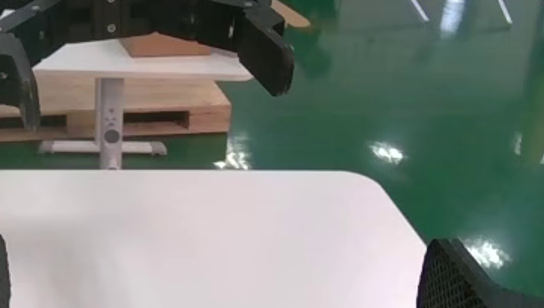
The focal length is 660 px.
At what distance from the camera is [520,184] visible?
2610 mm

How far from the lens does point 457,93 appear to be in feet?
10.919

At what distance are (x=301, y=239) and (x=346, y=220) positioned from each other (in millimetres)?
74

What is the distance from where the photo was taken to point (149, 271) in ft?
2.359

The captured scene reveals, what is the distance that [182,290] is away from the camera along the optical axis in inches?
27.39

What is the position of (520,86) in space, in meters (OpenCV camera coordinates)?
(1.206, -0.321, 3.472)

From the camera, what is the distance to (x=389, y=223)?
2.757ft

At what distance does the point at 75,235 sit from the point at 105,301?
0.133 meters

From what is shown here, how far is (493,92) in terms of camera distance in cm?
337.6

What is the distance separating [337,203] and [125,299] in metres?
0.323

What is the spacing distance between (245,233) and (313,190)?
0.138 meters

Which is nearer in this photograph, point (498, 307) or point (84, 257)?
point (498, 307)

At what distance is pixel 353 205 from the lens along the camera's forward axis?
872 millimetres

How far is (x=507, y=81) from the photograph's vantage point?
11.533 feet

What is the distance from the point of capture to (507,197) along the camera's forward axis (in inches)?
98.98

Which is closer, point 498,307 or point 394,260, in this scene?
point 498,307

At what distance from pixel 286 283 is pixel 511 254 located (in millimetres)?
1667

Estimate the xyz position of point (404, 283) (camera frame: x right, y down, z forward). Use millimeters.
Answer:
(144, 143, 737)

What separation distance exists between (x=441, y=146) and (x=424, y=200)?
44.6 cm

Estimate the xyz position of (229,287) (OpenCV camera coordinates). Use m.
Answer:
(-0.047, 0.146, 0.705)
